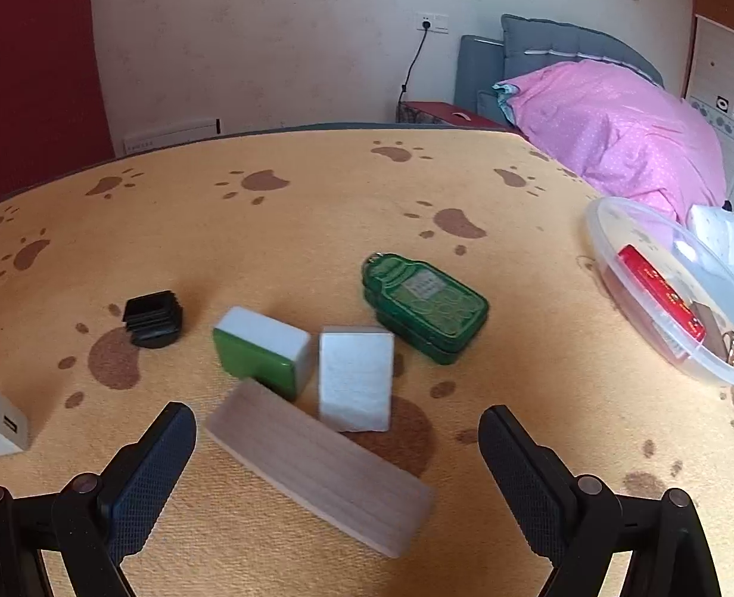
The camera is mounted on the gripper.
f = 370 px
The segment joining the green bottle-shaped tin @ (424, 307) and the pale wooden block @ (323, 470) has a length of 9 cm.
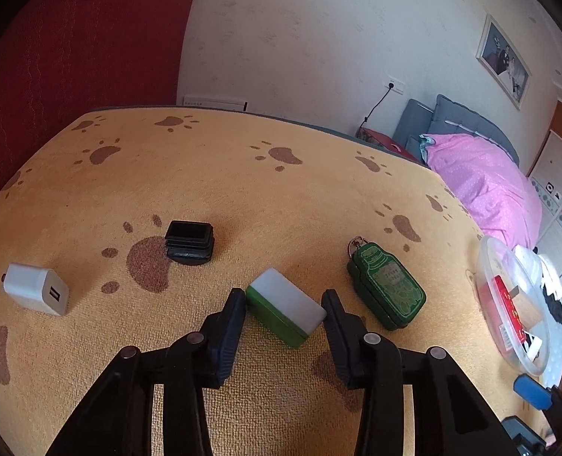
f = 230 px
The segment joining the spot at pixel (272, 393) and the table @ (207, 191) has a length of 16 cm.
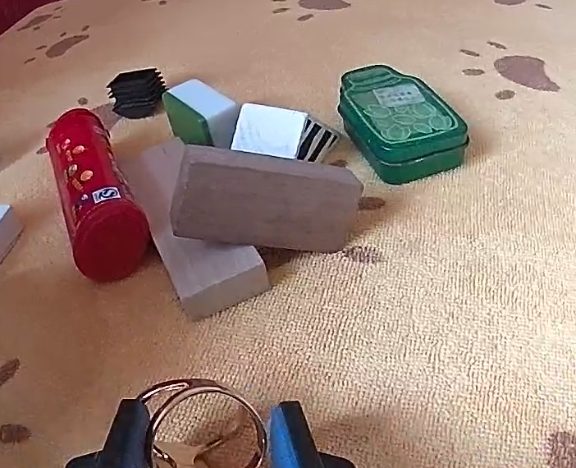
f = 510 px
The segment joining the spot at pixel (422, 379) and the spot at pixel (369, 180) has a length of 9 cm.
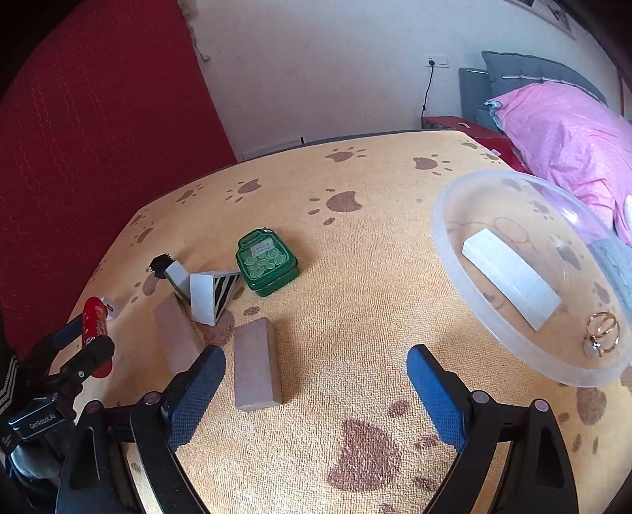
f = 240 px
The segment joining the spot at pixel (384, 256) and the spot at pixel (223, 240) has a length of 18 cm.
